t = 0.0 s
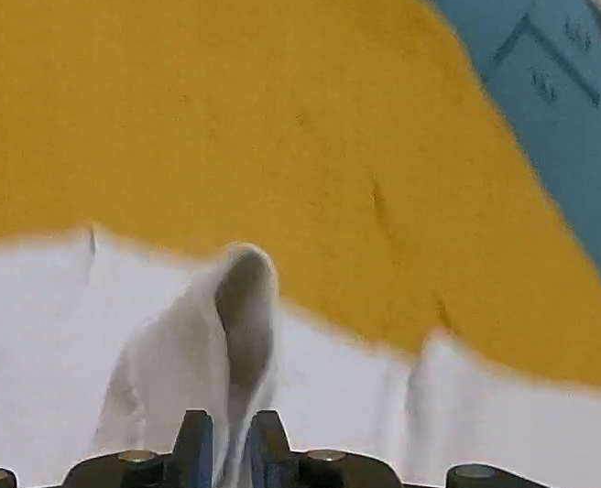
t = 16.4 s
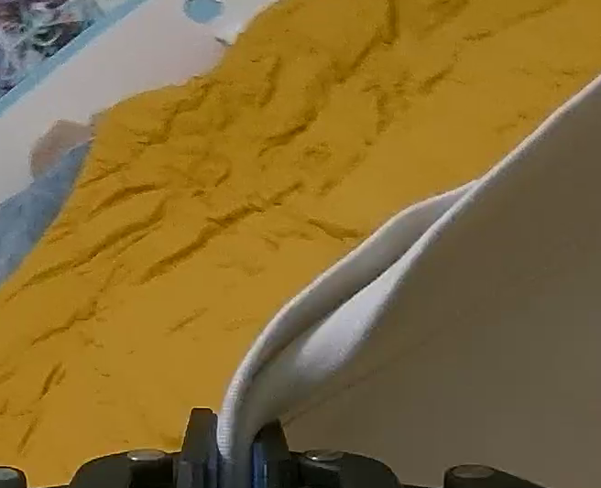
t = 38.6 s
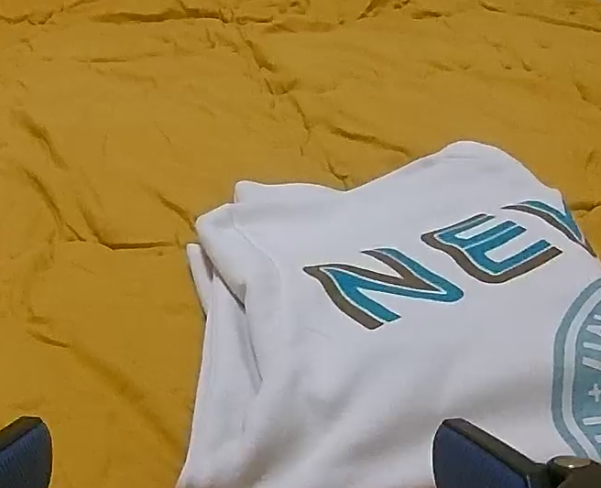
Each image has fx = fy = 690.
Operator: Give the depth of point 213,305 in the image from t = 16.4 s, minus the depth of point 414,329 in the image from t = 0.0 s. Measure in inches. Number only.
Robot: 15.2
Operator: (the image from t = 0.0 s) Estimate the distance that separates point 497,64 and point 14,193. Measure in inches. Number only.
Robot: 72.6
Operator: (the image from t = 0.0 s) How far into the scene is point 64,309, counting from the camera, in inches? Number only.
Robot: 13.0
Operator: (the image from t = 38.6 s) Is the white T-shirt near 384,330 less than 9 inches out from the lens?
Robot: No.
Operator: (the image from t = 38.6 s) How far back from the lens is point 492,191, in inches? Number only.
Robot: 18.4
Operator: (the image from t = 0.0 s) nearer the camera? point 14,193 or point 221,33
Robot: point 14,193
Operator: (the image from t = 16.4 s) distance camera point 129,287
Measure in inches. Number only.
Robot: 44.2
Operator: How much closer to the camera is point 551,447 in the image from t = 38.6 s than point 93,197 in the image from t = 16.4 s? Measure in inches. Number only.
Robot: 45.4
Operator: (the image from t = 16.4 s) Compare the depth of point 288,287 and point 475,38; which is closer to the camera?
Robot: point 288,287
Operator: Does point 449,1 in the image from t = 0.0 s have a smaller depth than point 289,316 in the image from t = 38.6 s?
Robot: No.
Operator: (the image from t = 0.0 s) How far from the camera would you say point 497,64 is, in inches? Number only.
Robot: 77.4
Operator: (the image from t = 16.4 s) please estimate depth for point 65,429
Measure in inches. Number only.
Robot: 30.3
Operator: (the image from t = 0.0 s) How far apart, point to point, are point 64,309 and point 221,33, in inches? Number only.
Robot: 15.1
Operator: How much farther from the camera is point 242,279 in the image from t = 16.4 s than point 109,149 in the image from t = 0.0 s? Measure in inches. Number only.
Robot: 16.0
